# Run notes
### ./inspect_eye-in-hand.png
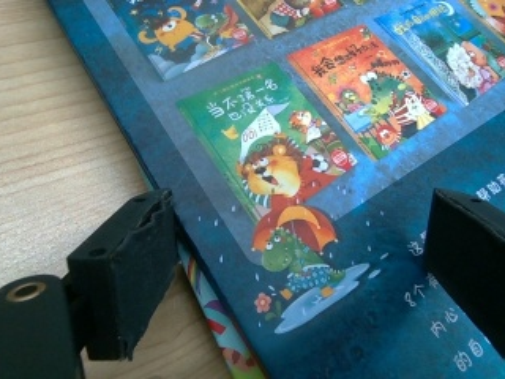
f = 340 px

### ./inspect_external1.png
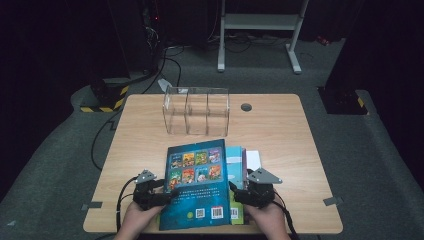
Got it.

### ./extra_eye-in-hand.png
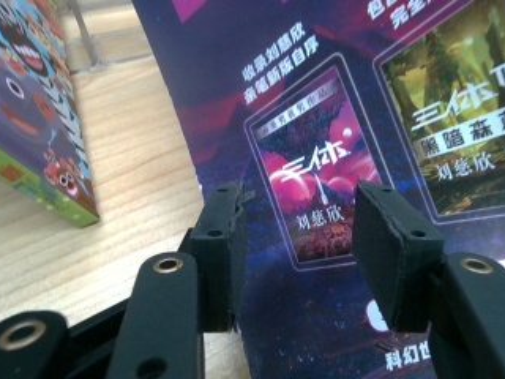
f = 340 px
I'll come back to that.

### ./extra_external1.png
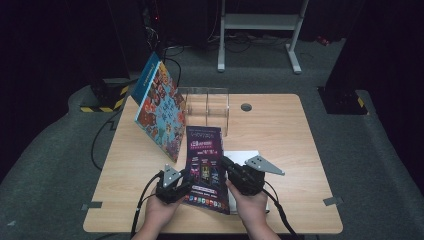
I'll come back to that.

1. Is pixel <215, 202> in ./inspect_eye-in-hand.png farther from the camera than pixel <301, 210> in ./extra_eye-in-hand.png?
nope
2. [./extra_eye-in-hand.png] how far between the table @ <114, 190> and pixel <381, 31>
0.137 m
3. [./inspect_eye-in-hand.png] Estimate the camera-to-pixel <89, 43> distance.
0.112 m
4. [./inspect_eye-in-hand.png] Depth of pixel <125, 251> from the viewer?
0.064 m
